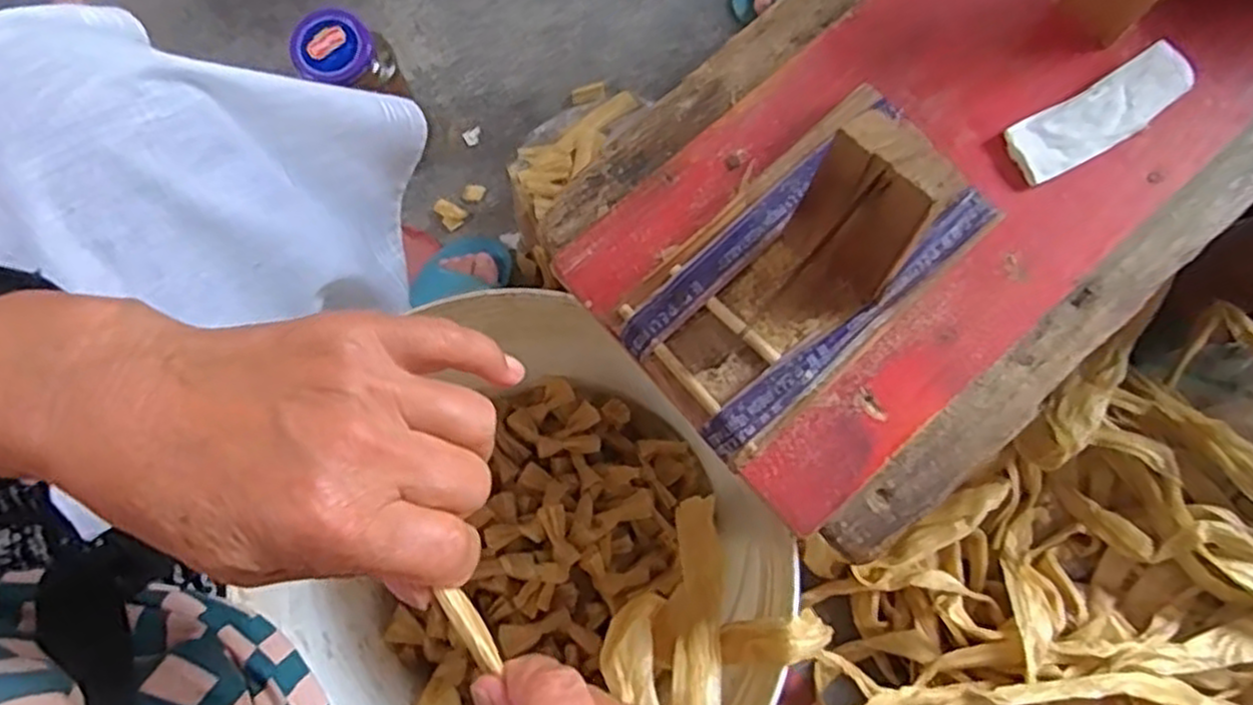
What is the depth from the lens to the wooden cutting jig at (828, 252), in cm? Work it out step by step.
Opposite edges: (665, 393), (936, 149)
Actual span across the view: about 14.3 cm
Span in the image = sqrt((936 - 665)^2 + (393 - 149)^2) = 365 px
Focal length: about 750 px
Distance from the camera = focal length * actual span / span in the image = 750 * 14.3 / 365 = 29.4 cm
